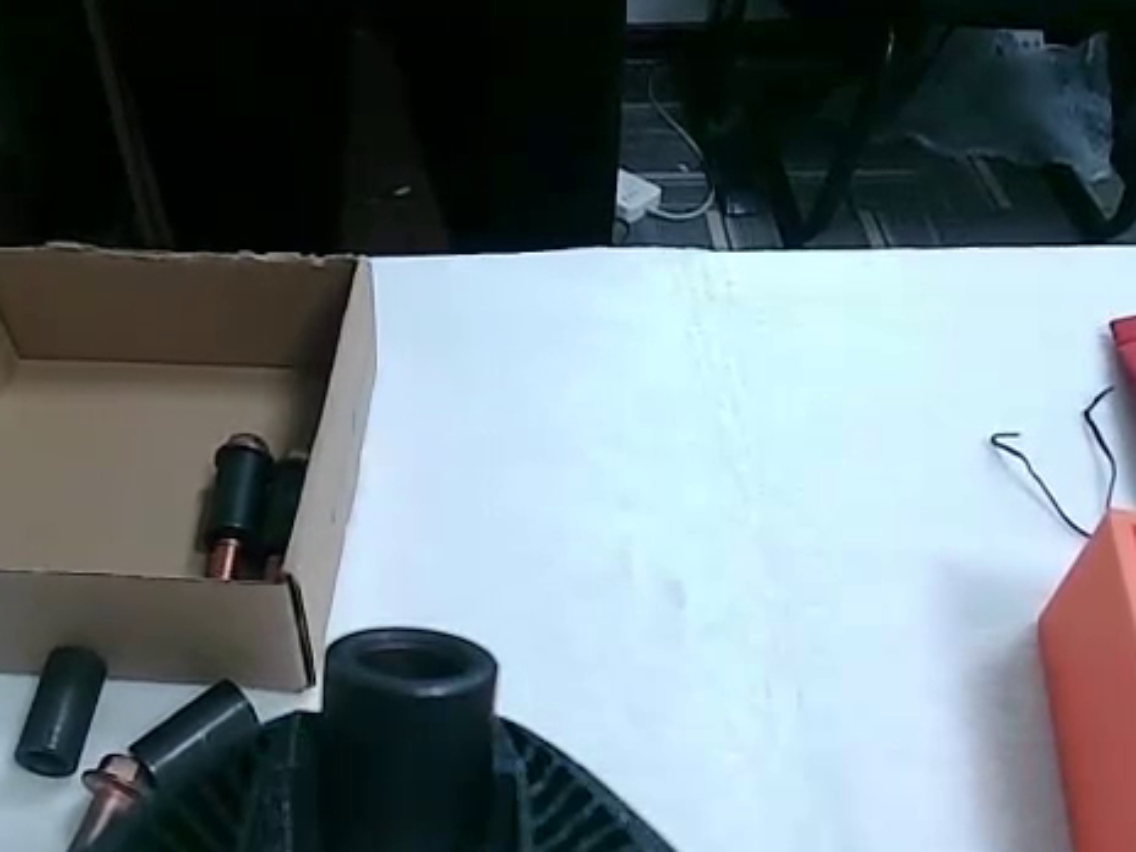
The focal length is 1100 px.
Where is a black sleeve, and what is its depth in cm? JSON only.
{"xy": [405, 833], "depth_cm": 13.1}
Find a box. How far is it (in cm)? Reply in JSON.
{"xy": [47, 623], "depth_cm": 31.9}
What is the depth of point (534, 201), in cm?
91.4
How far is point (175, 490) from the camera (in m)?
0.386
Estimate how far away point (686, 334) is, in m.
0.431
